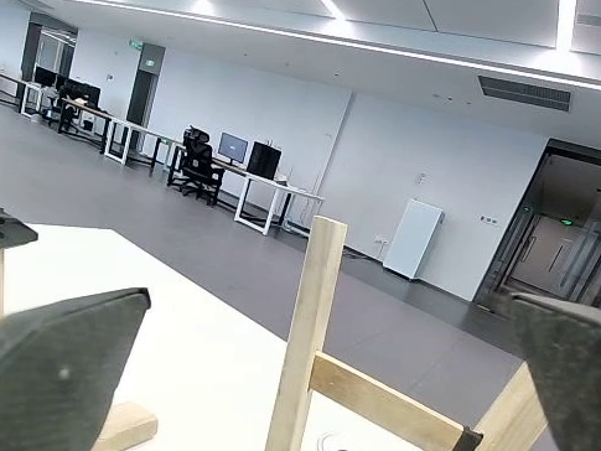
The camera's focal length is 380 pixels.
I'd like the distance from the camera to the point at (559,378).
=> Along the camera's viewing axis, the point at (559,378) is 6.7 centimetres out.
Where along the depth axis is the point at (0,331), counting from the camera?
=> The depth of the point at (0,331) is 5.8 centimetres.
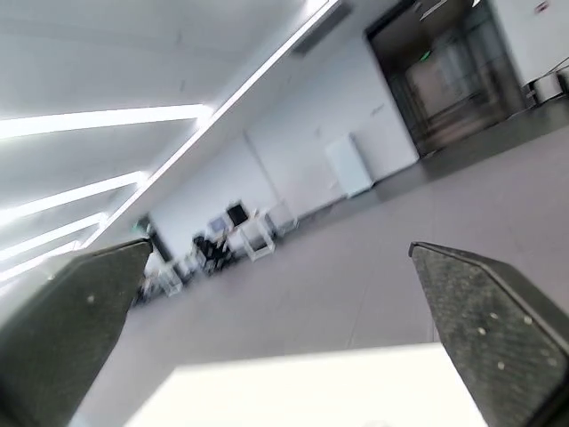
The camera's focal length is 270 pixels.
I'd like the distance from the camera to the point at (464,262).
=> Along the camera's viewing axis, the point at (464,262) is 6.8 centimetres out.
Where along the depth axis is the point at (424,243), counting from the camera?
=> The depth of the point at (424,243) is 8.8 centimetres.
